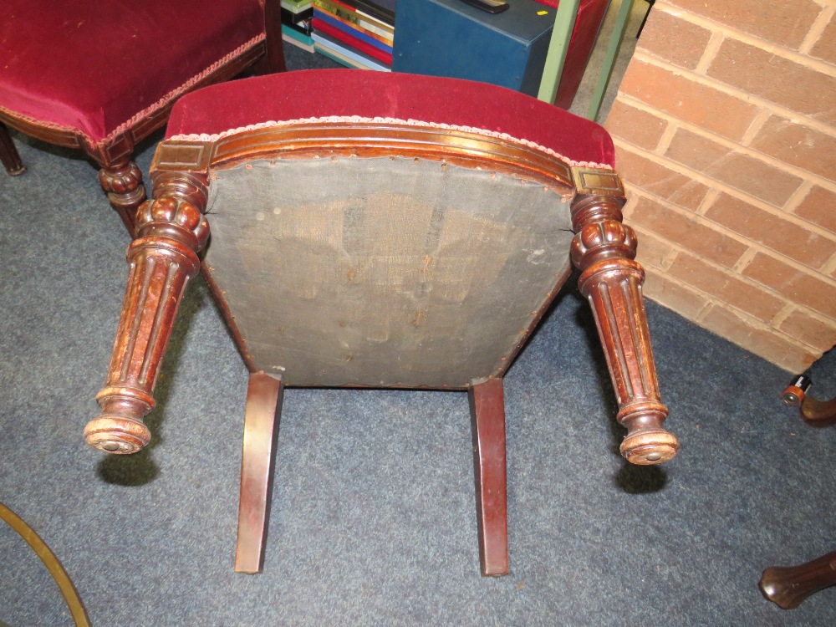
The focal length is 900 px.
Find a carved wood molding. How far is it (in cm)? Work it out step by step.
Pixel: (365, 145)
Edges: (161, 145), (569, 165)
Size in the image = √((569 − 161)² + (165 − 145)²) = 408 px
Physical size ≈ 37.7 cm
Depth = focal length × physical size / size in the image = 900 × 37.7 / 408 = 83.2 cm
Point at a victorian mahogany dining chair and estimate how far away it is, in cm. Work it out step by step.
Pixel: (382, 257)
Edges: (131, 253), (641, 270)
Size in the image = √((641 − 131)² + (270 − 253)²) = 510 px
Physical size ≈ 50.5 cm
Depth = focal length × physical size / size in the image = 900 × 50.5 / 510 = 89.1 cm
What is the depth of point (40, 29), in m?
1.348
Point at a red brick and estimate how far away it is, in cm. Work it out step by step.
Pixel: (688, 100)
Edges: (624, 75), (750, 124)
Size in the image = √((750 − 624)² + (124 − 75)²) = 135 px
Physical size ≈ 19.7 cm
Depth = focal length × physical size / size in the image = 900 × 19.7 / 135 = 131.3 cm
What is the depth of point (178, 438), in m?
1.429
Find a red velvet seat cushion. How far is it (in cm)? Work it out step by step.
Pixel: (387, 103)
Edges: (180, 99), (611, 140)
Size in the image = √((611 − 180)² + (140 − 99)²) = 433 px
Physical size ≈ 42.9 cm
Depth = focal length × physical size / size in the image = 900 × 42.9 / 433 = 89.2 cm
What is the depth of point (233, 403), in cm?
147.9
